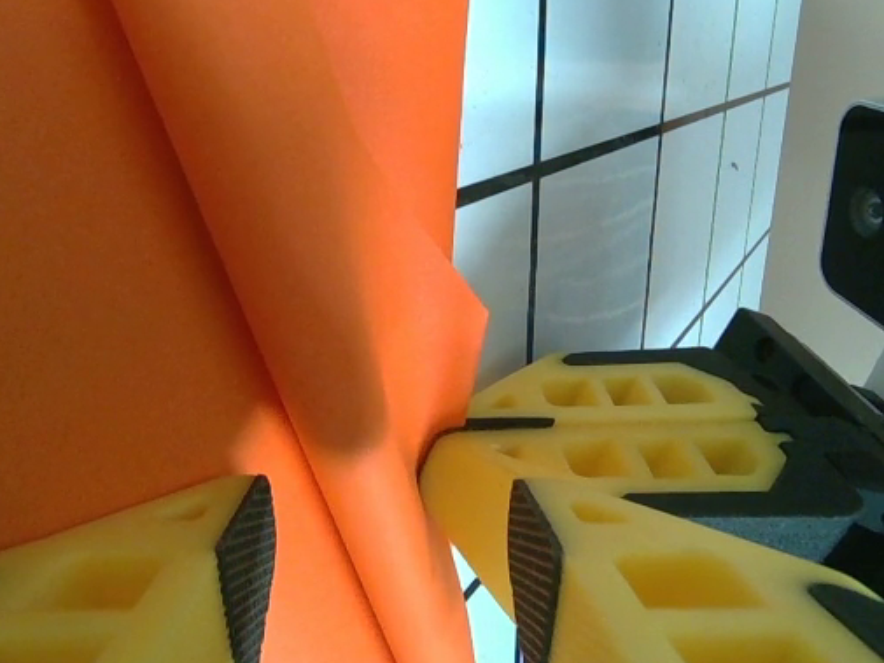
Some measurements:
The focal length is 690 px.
<question>Lateral offset, tool tip to the orange sheet at (51, 361)?
A) 0.036 metres left B) 0.036 metres right</question>
<answer>A)</answer>
<question>How far away from the viewer does the orange sheet at (51, 361) sit?
A) 0.133 metres B) 0.241 metres C) 0.437 metres D) 0.074 metres</question>
<answer>D)</answer>
